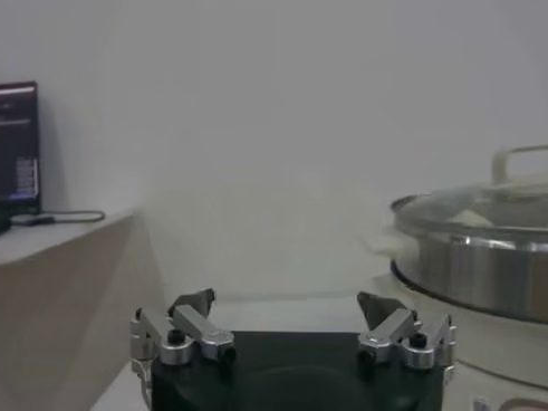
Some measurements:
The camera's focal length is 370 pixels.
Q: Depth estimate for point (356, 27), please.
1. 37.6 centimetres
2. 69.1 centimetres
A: 2
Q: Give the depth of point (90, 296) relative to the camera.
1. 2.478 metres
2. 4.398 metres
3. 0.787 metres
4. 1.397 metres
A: 3
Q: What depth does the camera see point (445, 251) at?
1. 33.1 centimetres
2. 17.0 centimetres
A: 1
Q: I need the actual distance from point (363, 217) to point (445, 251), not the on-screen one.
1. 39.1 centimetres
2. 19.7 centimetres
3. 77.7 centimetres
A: 1
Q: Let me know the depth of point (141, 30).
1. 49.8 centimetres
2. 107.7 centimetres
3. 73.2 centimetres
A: 3
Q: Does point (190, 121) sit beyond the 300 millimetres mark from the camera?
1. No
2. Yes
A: 2
